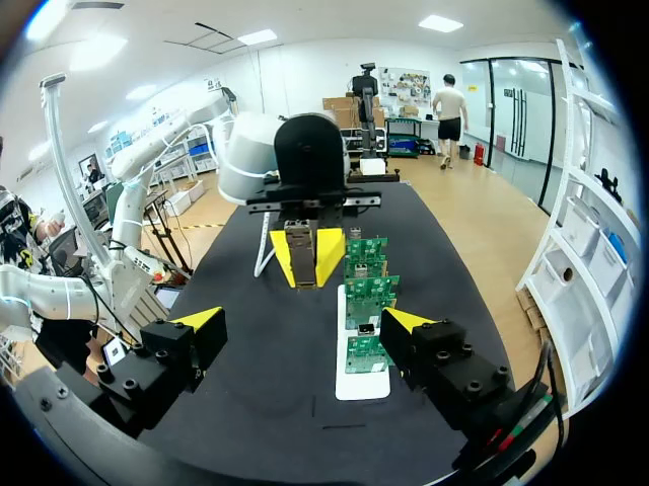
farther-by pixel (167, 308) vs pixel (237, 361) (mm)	585
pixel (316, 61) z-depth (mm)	3053
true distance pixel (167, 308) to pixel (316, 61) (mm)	4358
